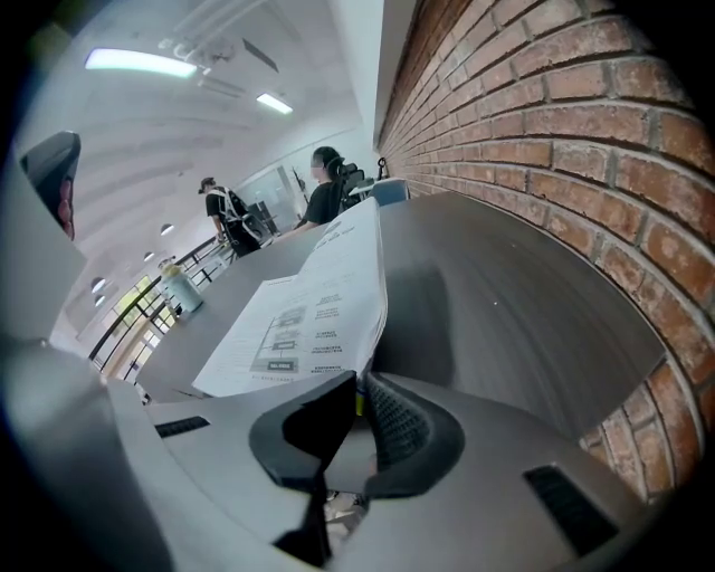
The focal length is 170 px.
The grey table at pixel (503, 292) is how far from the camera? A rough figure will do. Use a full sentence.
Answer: The distance from the camera to the grey table at pixel (503, 292) is 17cm.
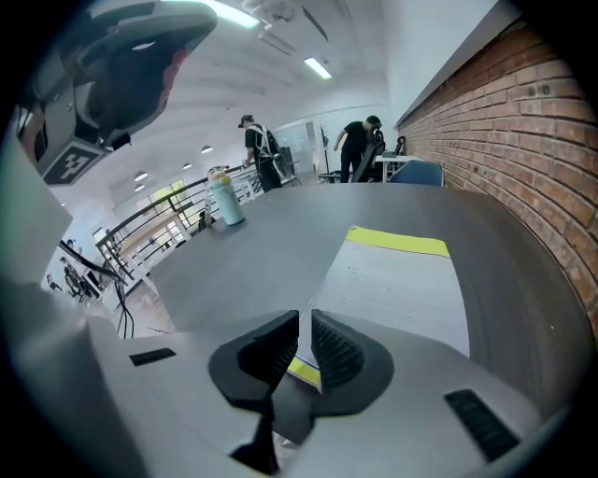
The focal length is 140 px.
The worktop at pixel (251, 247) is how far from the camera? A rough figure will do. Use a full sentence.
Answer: The distance from the camera to the worktop at pixel (251, 247) is 33cm.
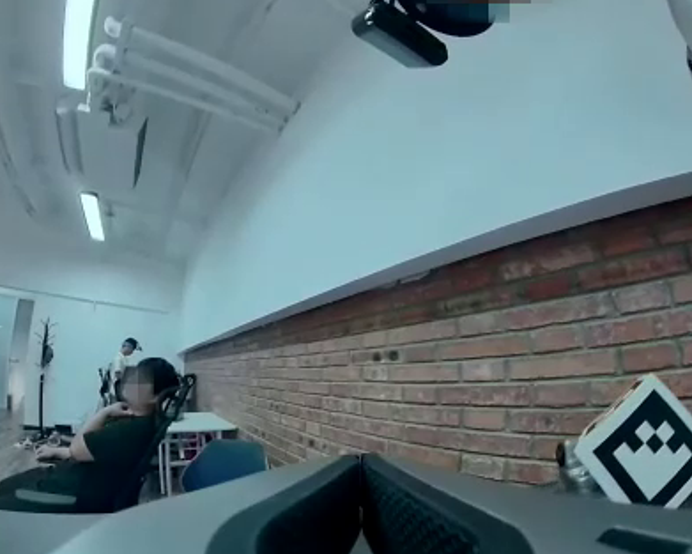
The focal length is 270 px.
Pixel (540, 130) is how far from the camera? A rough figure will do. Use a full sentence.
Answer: The distance from the camera to pixel (540, 130) is 50cm.
